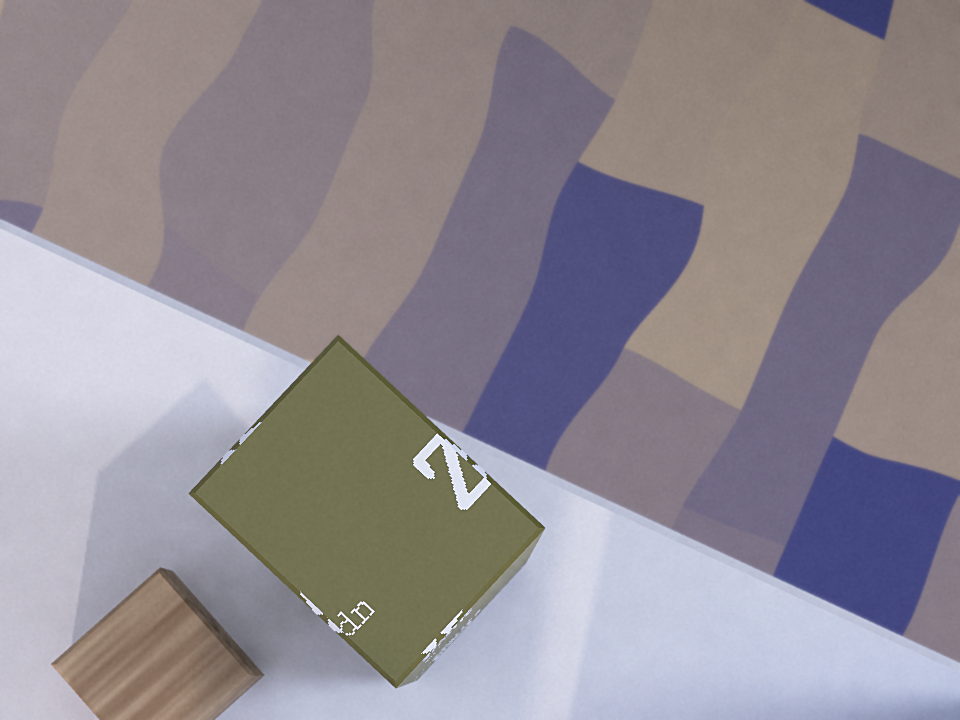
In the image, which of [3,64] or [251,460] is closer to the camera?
[251,460]

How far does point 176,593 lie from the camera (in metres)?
0.647

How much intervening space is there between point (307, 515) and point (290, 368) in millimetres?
192

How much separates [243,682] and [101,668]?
0.094ft

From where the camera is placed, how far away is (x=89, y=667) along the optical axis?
2.119 ft

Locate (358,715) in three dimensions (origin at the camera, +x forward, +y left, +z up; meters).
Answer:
(0.674, 0.026, -0.075)

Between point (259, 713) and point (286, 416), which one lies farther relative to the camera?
point (259, 713)

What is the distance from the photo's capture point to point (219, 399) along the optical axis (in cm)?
68.0

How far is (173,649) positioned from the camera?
2.120ft

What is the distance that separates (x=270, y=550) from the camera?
0.490 metres

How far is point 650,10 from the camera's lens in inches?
57.03

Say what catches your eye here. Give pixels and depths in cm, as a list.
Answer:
- box [370,514]: 49.1 cm

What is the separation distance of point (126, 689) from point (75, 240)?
80.9 cm

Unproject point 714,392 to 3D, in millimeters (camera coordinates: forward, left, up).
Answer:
(1432, -105, -15)

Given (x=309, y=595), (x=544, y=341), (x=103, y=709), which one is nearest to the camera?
(x=309, y=595)

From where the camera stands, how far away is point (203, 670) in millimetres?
646

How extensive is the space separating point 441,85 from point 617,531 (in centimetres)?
78.5

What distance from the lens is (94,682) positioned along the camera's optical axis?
64.6cm
